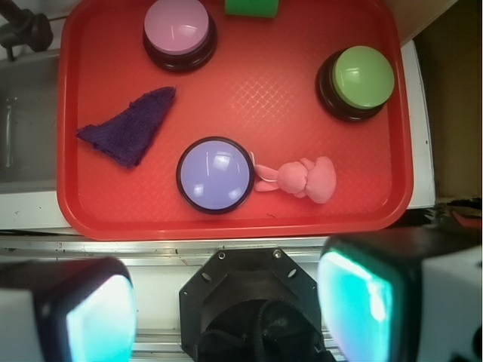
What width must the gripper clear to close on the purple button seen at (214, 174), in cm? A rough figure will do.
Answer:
Maybe 8cm.
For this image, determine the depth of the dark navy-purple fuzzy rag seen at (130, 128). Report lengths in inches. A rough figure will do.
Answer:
Close to 11in.
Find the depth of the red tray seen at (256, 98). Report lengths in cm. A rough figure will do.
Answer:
The camera is 30cm from the red tray seen at (256, 98).
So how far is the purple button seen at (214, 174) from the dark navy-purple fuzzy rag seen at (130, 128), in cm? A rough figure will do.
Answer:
Close to 11cm.
